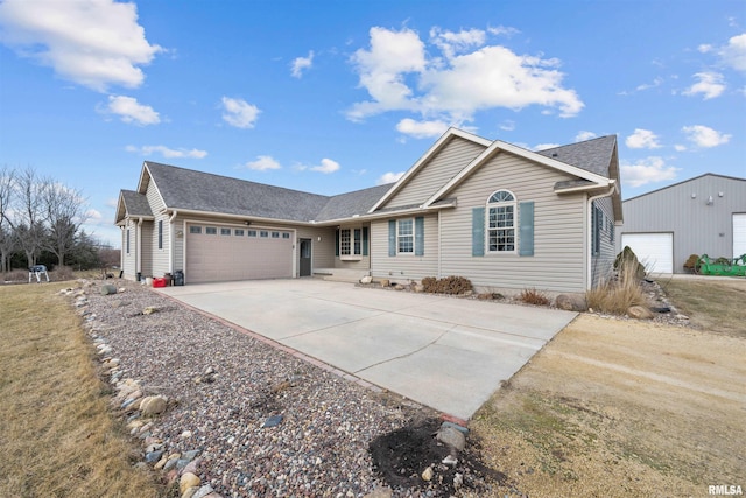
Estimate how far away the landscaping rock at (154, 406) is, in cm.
275.8
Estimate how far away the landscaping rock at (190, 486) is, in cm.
189.6
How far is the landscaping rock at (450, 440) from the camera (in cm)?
222.7
